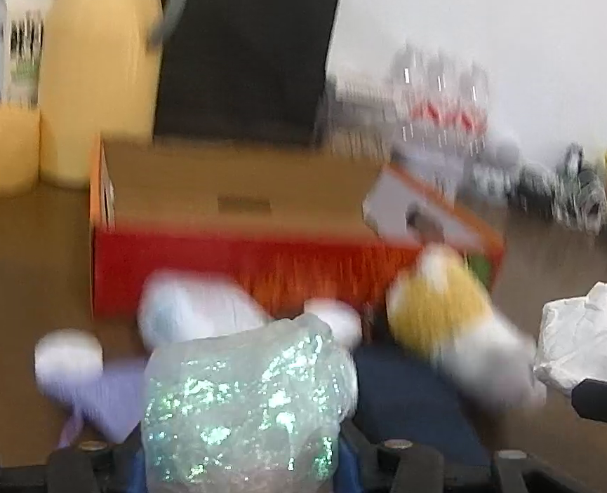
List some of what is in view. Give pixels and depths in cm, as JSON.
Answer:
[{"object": "yellow thermos", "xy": [102, 78], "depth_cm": 50.2}, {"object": "purple bag", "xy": [102, 398], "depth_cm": 23.4}, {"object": "plush hamster", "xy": [455, 326], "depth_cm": 30.0}, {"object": "dark blue pouch", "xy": [413, 407], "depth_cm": 27.5}, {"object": "crumpled iridescent plastic bag", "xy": [243, 416], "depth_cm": 11.9}, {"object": "open red cardboard box", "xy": [294, 252], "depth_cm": 34.6}]

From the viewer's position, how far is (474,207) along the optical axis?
808mm

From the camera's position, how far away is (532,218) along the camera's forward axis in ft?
2.812

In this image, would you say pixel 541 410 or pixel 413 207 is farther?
pixel 413 207

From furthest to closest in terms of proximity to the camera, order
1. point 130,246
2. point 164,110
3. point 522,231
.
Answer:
point 522,231 > point 164,110 > point 130,246

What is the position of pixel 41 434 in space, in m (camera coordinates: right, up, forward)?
(-0.131, -0.093, 0.228)

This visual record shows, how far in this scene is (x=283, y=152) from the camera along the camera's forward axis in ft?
1.822

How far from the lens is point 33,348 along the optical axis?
28.6 centimetres

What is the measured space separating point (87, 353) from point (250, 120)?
485 millimetres

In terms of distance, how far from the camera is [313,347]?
0.138 metres

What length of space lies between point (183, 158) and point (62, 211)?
132mm

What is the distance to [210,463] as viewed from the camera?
0.368ft

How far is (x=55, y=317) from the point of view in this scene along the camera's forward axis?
32.0 cm

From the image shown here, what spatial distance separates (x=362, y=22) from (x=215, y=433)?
2.584ft

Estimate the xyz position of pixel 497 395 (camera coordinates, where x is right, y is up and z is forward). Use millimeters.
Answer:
(118, -86, 289)

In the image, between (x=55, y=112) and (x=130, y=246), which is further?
(x=55, y=112)

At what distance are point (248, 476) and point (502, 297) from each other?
458 millimetres

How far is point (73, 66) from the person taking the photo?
489mm
